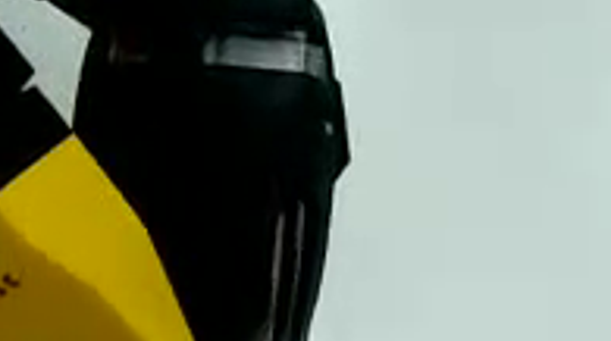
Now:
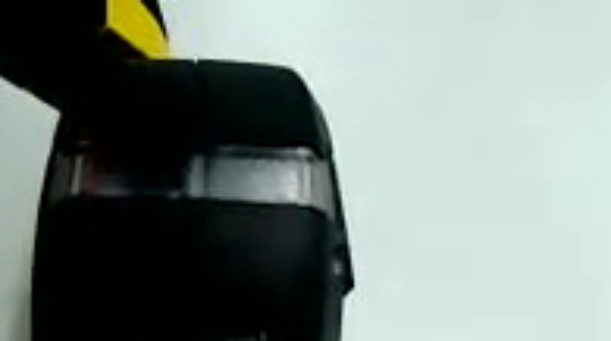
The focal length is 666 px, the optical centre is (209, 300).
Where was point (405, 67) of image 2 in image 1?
[422, 23]
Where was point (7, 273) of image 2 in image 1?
hidden
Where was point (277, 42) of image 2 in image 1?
out of view
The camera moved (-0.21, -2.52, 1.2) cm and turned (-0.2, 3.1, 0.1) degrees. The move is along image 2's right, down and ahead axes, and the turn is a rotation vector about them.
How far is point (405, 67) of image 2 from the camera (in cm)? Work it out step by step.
Same point in image 1: (422, 23)
Lens distortion: too large to triangulate
Estimated depth ≈ 24.4 cm
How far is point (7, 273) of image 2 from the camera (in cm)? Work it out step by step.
Same point in image 1: hidden, so can't triangulate
Estimated depth ≈ 17.8 cm
